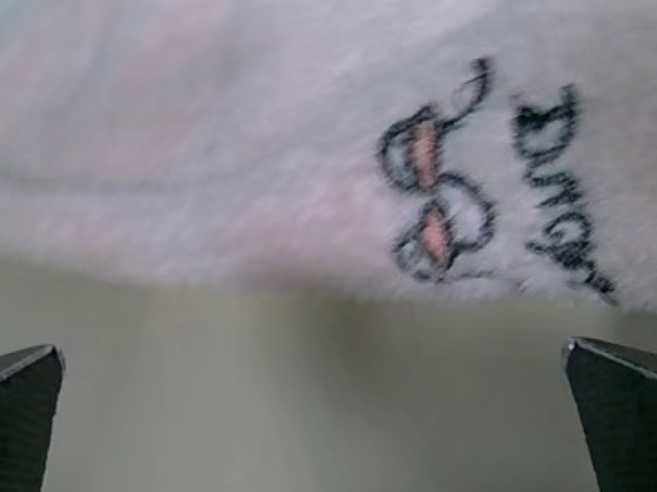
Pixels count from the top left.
Measured from the camera, the point at (634, 443) is 87 mm away.
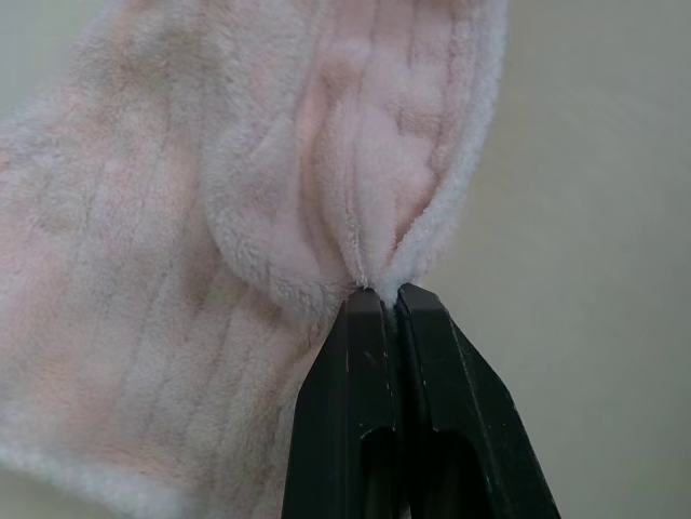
Measured from the camera, the point at (605, 127) is 101 mm away.
